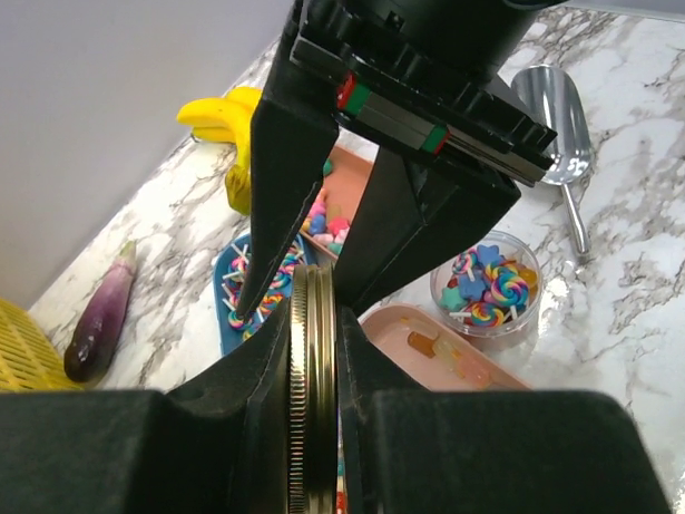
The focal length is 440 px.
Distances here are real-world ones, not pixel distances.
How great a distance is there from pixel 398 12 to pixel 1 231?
0.604 metres

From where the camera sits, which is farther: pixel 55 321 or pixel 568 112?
pixel 55 321

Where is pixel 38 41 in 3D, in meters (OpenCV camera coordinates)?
(-0.331, -0.234, 0.471)

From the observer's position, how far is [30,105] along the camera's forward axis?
492mm

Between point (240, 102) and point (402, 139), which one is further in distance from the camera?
point (240, 102)

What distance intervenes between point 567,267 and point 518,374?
4.06 inches

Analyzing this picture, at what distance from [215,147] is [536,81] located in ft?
1.364

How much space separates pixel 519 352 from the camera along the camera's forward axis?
35.4 cm

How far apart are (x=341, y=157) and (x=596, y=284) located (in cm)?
28.1

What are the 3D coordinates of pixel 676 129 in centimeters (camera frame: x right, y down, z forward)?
(30.4, -11.5, 39.4)

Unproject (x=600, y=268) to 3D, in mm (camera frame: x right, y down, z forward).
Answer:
(216, 9, 363)

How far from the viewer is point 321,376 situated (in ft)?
0.357

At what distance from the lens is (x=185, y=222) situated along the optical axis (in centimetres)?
56.3

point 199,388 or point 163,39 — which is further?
point 163,39

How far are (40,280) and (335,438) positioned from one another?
0.644 m

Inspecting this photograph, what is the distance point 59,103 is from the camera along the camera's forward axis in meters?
0.514

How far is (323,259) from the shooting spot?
1.439 feet

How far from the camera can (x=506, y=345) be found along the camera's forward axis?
0.361m

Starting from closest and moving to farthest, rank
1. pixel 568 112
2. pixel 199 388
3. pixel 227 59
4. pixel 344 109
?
pixel 199 388 → pixel 344 109 → pixel 568 112 → pixel 227 59

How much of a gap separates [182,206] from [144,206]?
0.069 meters

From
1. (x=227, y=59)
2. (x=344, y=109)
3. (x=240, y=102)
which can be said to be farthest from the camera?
(x=227, y=59)

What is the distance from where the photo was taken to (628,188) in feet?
1.263

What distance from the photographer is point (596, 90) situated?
0.443 metres
